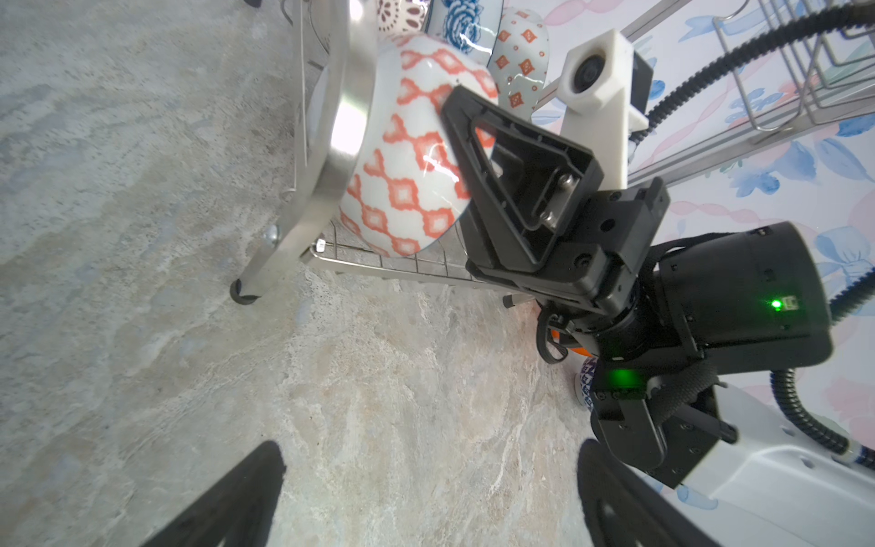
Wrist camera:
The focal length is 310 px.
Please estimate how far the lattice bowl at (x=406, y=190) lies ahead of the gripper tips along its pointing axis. 7.3 cm.
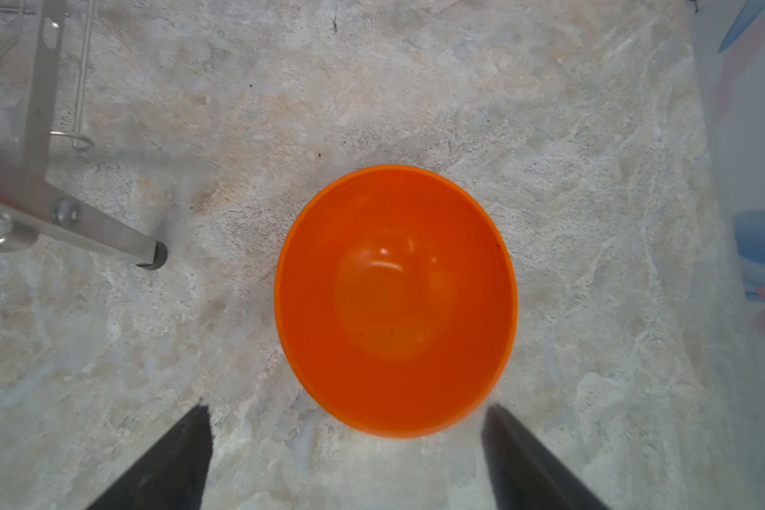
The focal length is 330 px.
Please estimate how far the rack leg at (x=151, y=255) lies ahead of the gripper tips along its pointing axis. 9.0 cm.
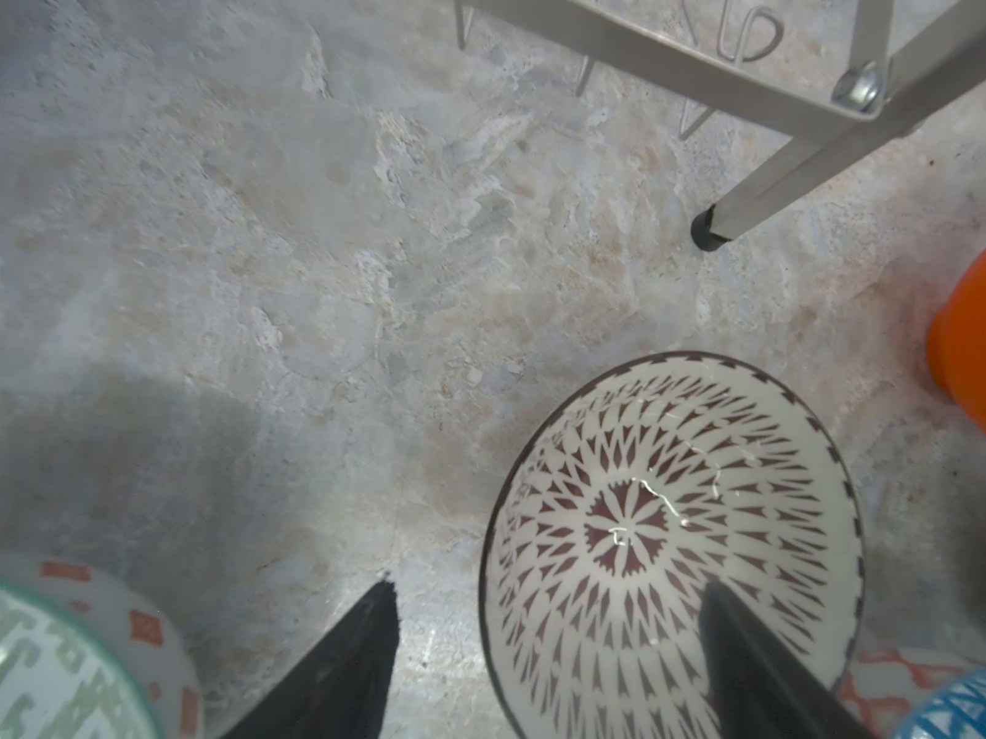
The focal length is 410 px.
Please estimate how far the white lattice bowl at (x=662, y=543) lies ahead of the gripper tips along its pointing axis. 5.8 cm.
